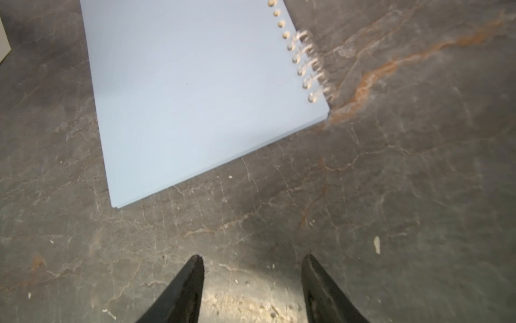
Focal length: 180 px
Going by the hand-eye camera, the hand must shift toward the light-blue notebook up.
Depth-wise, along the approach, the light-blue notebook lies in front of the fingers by 9.0 cm.
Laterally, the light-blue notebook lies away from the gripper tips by 4.2 cm to the left.
